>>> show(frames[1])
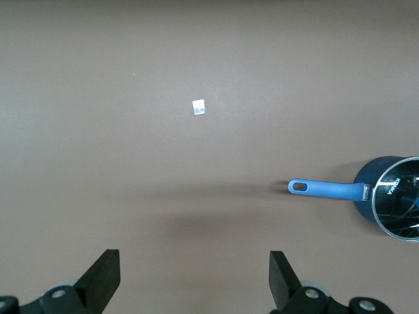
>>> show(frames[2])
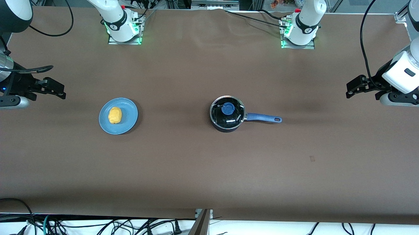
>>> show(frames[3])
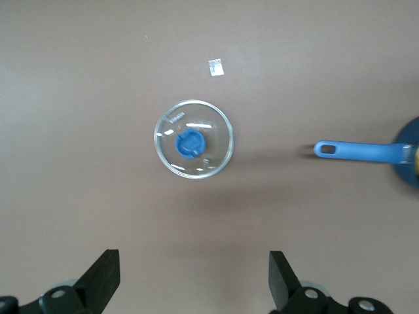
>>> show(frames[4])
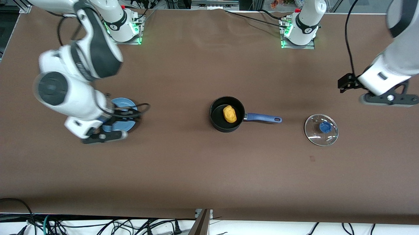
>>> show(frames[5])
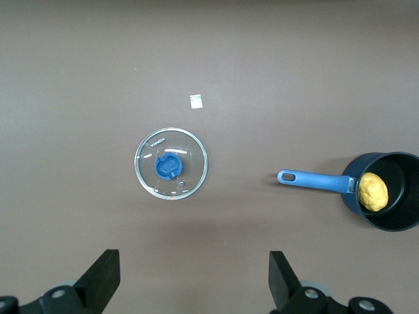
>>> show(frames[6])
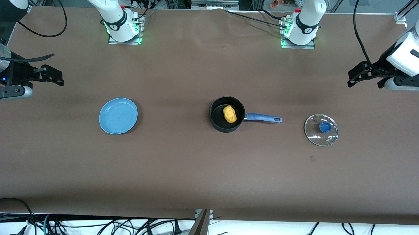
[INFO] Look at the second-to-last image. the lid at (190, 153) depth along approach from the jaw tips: 442 millimeters
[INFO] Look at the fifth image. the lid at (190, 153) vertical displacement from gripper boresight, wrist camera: Up 39 millimeters
